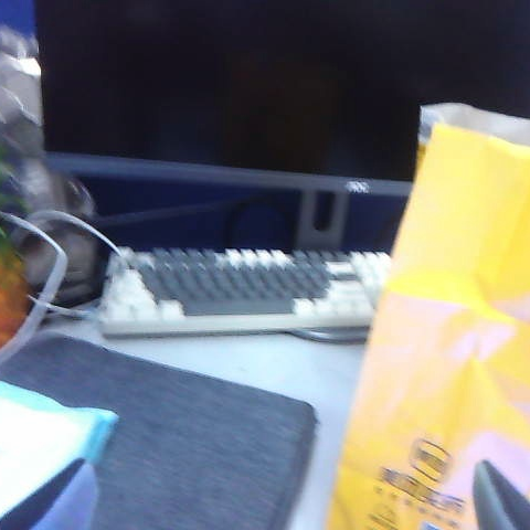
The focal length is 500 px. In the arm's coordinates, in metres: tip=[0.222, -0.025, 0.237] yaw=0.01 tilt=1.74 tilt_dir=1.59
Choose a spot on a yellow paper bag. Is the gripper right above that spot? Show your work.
Yellow paper bag: at (497, 320)
Going straight down, the gripper lands: below the image
Gap right in the image ≈ 0.087 m
Gap up in the image ≈ 0.128 m
Image right, in the arm's axes = (cos(yaw), sin(yaw)) = (cos(0.01), sin(0.01)) = (1.000, 0.010)
Image up, in the arm's axes = (-sin(yaw), cos(yaw)) = (-0.010, 1.000)
Move = gap right * image right + gap up * image up = 0.087 * (1.000, 0.010) + 0.128 * (-0.010, 1.000) = (0.086, 0.129) m
Target = tip + move = (0.222, -0.025) + (0.086, 0.129) = (0.308, 0.104) m
Length of the move = sqrt(0.086^2 + 0.129^2) = 0.155 m
Lined up (within 0.02 m)? 0.155 >= 0.02, so no
